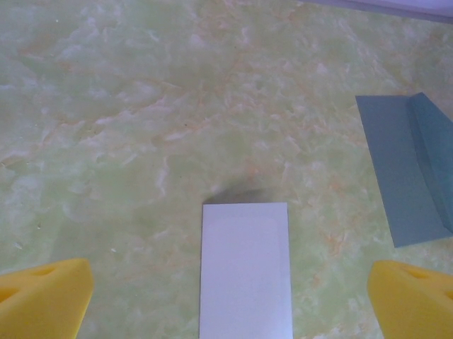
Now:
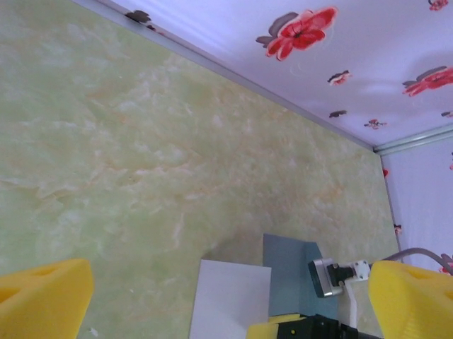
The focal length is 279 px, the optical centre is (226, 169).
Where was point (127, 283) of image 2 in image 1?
[107, 243]
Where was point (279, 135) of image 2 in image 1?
[295, 37]
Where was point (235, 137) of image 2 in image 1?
[226, 54]
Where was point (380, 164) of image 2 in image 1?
out of view
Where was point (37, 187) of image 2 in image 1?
out of view
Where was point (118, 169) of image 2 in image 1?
[73, 123]
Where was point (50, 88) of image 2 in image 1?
out of view
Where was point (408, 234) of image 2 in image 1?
out of view
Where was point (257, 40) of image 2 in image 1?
out of view
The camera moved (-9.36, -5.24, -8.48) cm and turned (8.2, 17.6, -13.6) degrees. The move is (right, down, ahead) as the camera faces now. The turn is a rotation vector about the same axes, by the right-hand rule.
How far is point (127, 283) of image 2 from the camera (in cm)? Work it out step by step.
Same point in image 1: (107, 243)
Lens distortion: small
Without the rotation = (107, 243) rotated by (-8.2, -17.6, 13.6) degrees = (-49, 259)
Parallax in x = -49 - 127 = -176 px
Pixels from centre = -49 - 226 = -275 px
Depth = (focal length × move right - pixels from centre × move ahead) / parallax = (279 × (-9.36) - (-275) × (-8.48)) / (-176) = (-2611.44 - 2332) / (-176) = -4943.44 / (-176) = 28.1 cm
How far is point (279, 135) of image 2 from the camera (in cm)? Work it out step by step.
Same point in image 1: (295, 37)
Lens distortion: small
Without the rotation = (295, 37) rotated by (-8.2, -17.6, 13.6) degrees = (229, 95)
Parallax in x = 229 - 279 = -50 px
Pixels from centre = 229 - 226 = 3 px
Depth = (focal length × move right - pixels from centre × move ahead) / parallax = (279 × (-9.36) - 3 × (-8.48)) / (-50) = (-2611.44 - (-25.44)) / (-50) = -2586 / (-50) = 51.7 cm
